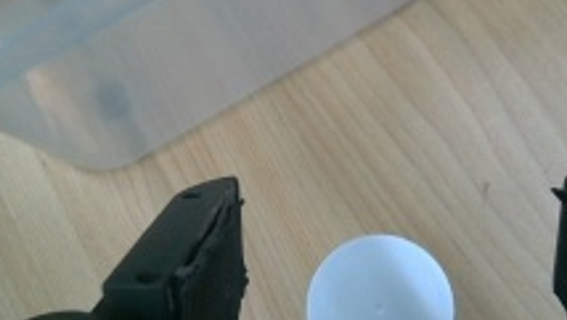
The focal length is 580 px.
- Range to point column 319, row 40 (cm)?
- ~21.7 centimetres
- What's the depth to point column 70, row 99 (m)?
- ~0.167 metres
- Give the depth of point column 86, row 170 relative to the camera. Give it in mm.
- ~228 millimetres
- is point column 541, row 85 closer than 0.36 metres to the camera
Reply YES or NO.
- YES
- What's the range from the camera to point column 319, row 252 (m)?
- ~0.210 metres
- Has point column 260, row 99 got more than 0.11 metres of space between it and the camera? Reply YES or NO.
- YES
